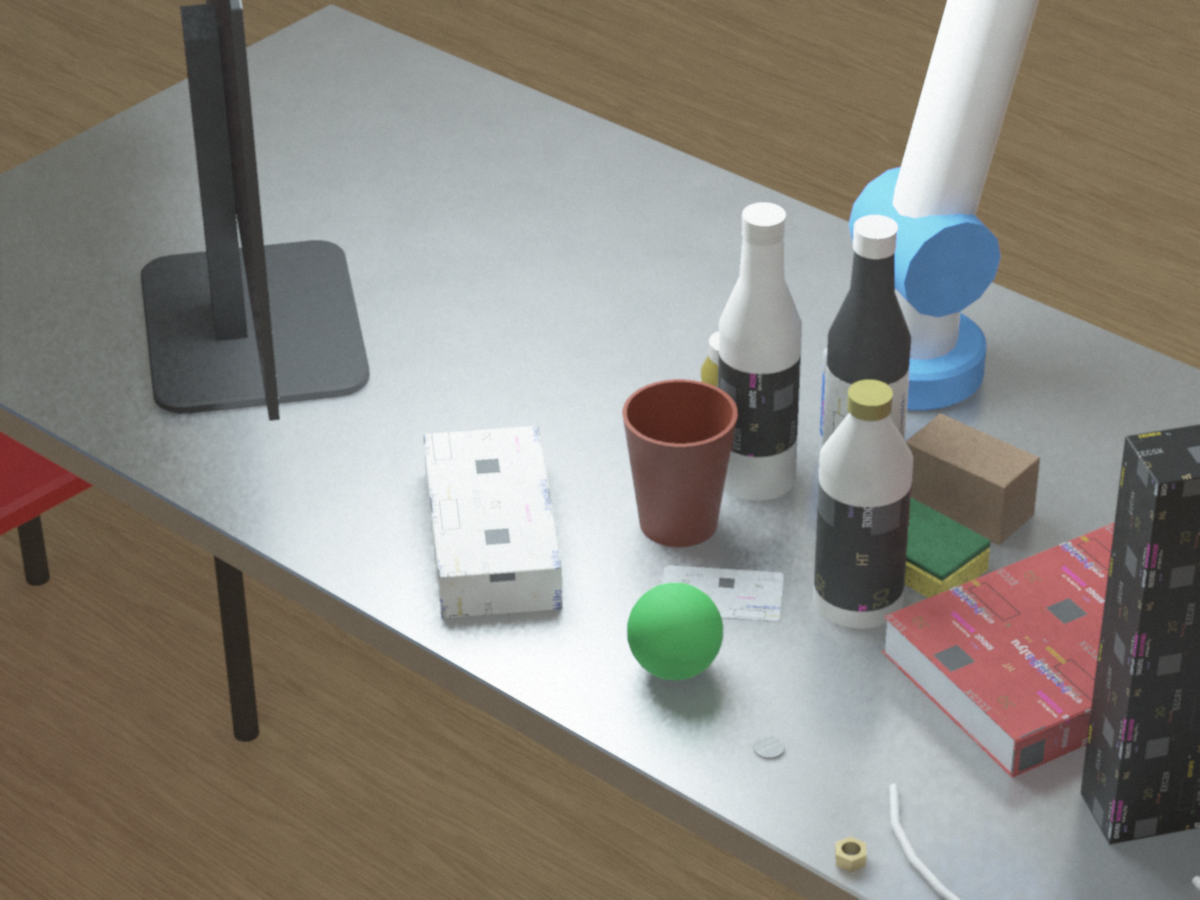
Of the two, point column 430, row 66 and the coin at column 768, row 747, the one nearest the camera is the coin at column 768, row 747.
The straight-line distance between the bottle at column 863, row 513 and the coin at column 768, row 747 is 0.6 ft.
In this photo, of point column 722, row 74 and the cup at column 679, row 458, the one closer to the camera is the cup at column 679, row 458.
